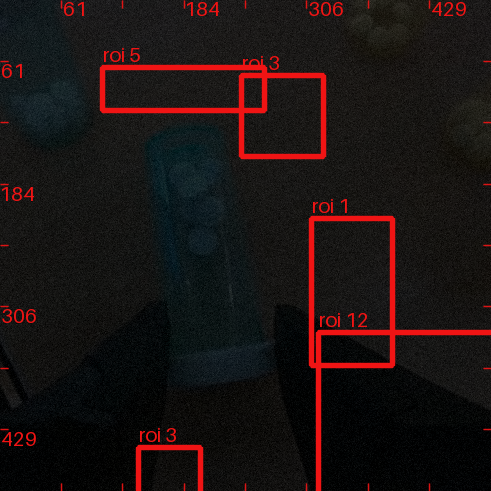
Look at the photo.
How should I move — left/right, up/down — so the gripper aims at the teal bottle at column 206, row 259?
left: 0.6cm, then up: 1.6cm
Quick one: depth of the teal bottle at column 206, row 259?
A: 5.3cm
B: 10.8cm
B
